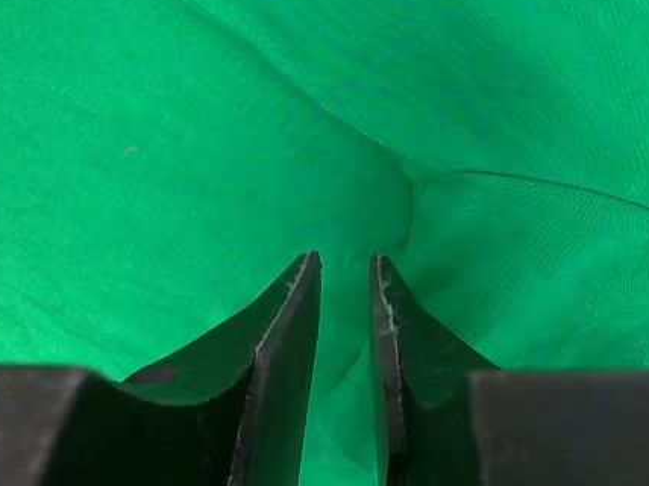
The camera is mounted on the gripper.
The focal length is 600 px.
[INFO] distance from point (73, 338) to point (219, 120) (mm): 95
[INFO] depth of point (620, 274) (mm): 155
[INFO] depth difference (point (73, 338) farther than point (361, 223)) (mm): 38
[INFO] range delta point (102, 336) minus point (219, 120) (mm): 31
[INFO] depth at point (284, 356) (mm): 88
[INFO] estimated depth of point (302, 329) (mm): 103
